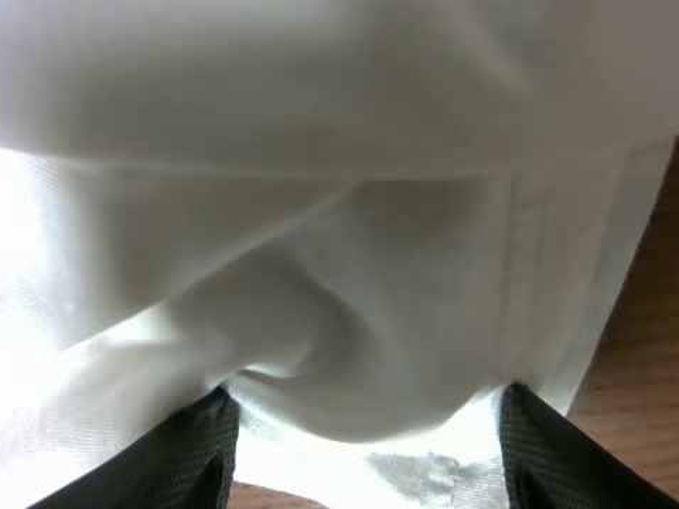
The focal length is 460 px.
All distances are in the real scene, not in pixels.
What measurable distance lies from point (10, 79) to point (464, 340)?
3.43 inches

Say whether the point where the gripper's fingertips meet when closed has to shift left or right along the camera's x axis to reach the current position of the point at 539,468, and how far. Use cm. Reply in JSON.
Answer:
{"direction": "right", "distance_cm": 2.7}

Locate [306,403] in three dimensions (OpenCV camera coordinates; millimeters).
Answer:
(-6, 29, 91)

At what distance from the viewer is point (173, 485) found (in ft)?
0.221

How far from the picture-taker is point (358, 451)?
0.097 meters

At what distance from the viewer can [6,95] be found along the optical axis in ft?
0.253

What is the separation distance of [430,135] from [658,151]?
0.037 meters

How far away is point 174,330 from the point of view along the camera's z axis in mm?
89

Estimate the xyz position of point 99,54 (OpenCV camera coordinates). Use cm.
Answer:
(-3.7, -3.1, 7.3)

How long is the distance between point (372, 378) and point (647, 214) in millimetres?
56

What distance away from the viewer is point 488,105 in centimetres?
6.9

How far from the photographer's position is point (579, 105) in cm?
6.8

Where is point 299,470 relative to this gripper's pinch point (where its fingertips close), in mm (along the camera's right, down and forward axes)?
(-15, 13, 7)

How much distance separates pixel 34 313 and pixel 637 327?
116mm

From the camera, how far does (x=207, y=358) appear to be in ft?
0.294

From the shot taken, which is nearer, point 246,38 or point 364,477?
point 246,38

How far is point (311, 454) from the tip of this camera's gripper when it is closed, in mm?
15

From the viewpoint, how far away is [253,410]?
96 millimetres

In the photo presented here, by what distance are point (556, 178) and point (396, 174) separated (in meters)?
0.026

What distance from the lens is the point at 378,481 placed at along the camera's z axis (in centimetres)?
10.4

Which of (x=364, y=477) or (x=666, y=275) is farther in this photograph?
(x=364, y=477)

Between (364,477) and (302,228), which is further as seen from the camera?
(364,477)

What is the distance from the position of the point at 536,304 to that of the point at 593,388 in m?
0.026

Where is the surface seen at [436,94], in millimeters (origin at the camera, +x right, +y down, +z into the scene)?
(15, -25, 69)
